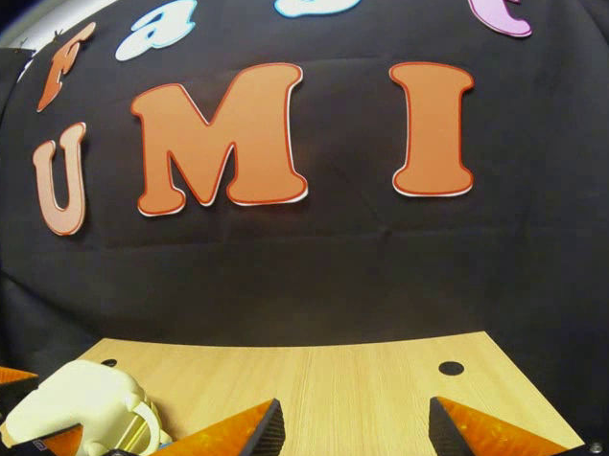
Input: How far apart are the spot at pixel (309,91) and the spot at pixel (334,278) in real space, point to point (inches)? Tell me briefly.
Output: My estimate is 16 inches.
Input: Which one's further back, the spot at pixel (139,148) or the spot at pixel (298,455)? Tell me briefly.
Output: It's the spot at pixel (139,148).
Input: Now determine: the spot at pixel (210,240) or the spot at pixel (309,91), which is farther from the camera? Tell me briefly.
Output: The spot at pixel (210,240) is more distant.
